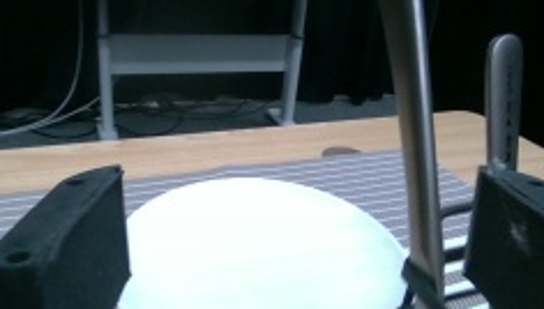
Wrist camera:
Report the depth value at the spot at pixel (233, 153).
19.6 inches
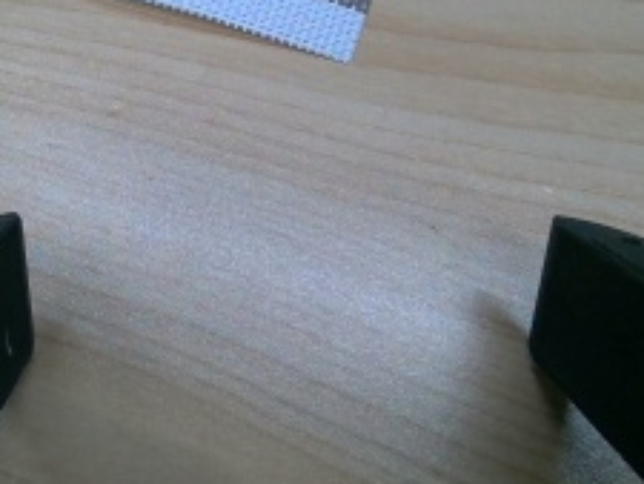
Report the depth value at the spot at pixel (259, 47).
5.1 inches
